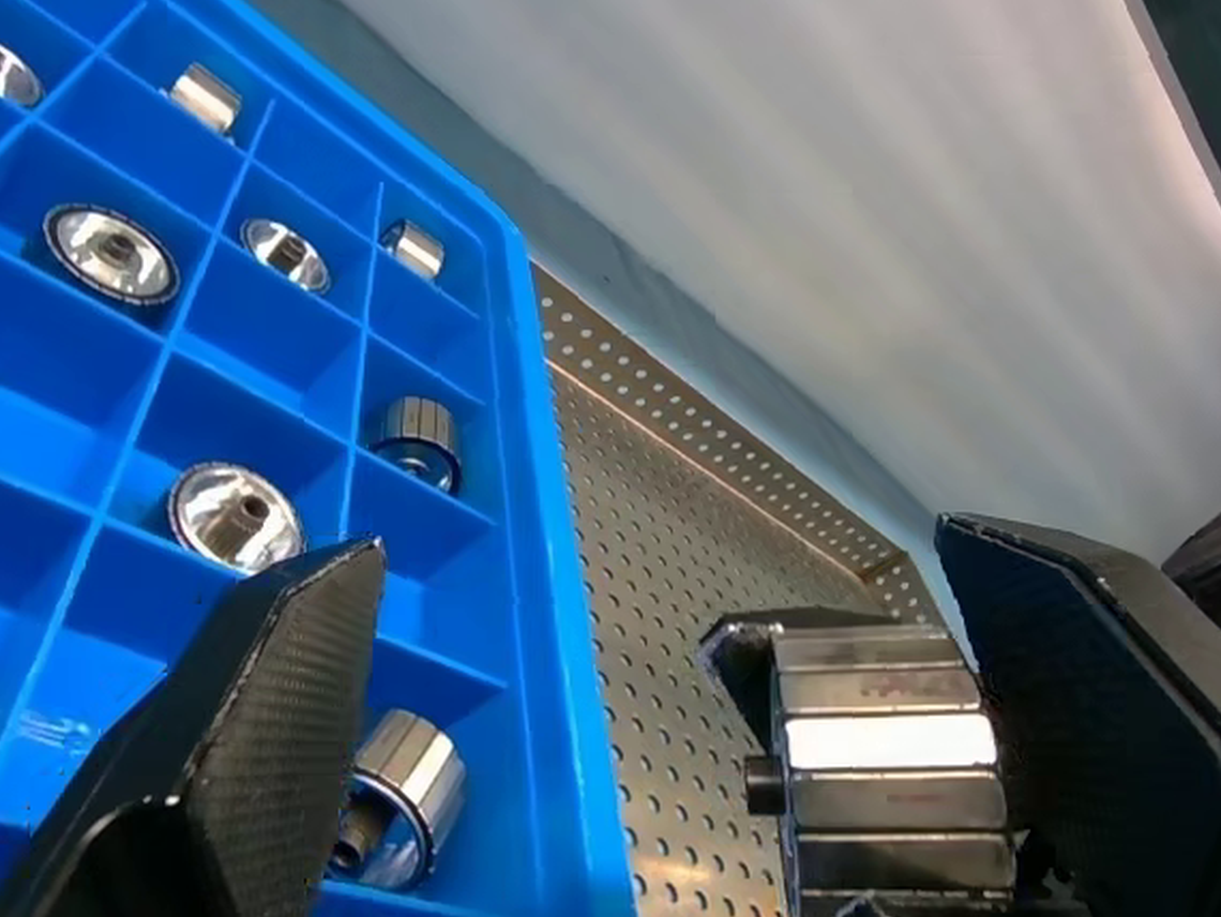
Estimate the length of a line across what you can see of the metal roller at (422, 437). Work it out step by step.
Physical size ≈ 2.6 cm
Endpoints: (383, 416), (458, 458)
Apparent size = sqrt((458 - 383)^2 + (458 - 416)^2) = 86 px
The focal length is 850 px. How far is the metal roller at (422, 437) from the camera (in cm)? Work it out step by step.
Distance from the camera = focal length * physical size / apparent size = 850 * 2.6 / 86 = 25.7 cm
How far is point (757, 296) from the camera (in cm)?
77.7
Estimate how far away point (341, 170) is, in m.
0.323
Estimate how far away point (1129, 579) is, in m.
0.074
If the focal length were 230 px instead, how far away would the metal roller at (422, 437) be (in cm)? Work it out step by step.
Distance from the camera = focal length * physical size / apparent size = 230 * 2.6 / 86 = 7.0 cm
